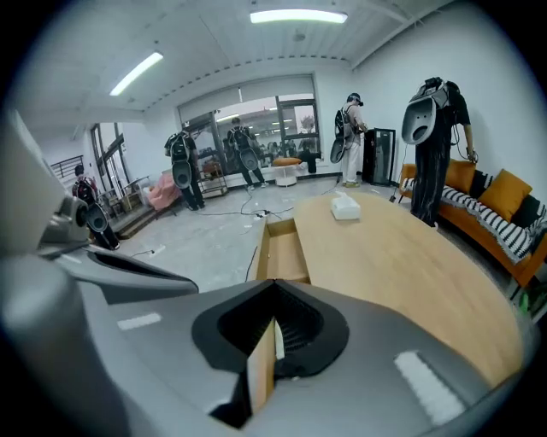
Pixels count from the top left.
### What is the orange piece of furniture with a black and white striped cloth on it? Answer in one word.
Sofa

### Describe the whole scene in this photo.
Several people wearing large backpack-like gear stand around a bright room with white walls and a pale floor. A light wooden table sits in front of the camera, with an orange sofa on the right and windows along the back. Parts of a grey gripper fill the bottom of the view.

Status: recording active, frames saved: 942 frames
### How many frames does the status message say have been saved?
942 frames

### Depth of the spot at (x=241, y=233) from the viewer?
Approx. 4.2 feet

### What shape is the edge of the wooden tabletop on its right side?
Curved and rounded

